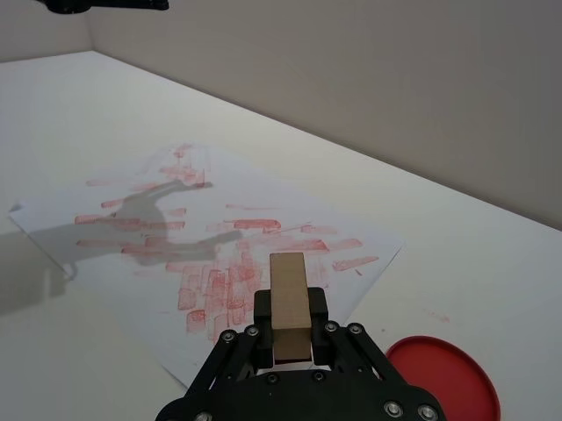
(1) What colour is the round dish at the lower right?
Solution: The round dish is red.
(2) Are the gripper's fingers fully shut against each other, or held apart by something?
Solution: Held apart by something
(3) How far off is the paper at (159, 231) from whoever took this picture? (Unit: metres)
Solution: 0.298
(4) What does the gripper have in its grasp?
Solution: A tan rectangular block
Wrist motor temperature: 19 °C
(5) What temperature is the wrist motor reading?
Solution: 19 °C
